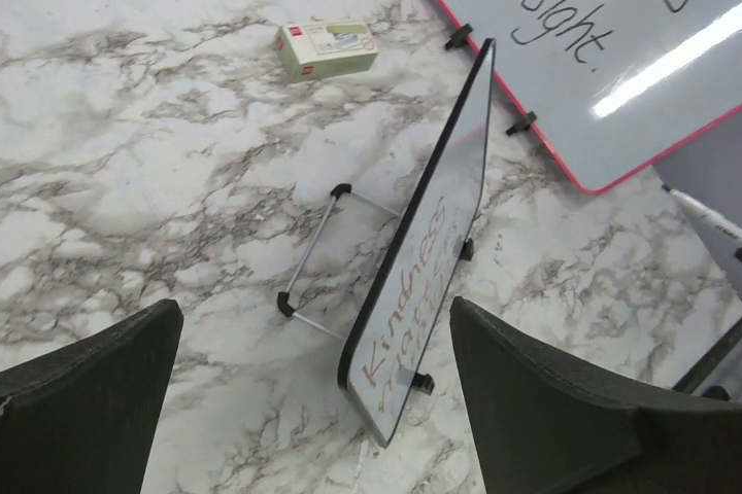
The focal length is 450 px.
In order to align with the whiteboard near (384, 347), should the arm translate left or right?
Right.
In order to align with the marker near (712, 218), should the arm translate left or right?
Right.
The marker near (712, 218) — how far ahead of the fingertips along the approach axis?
Approximately 13.7 cm.
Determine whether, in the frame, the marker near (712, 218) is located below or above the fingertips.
Above.
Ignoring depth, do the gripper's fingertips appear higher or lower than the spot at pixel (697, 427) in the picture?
Higher.
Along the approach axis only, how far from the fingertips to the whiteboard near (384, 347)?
Approximately 5.8 cm.
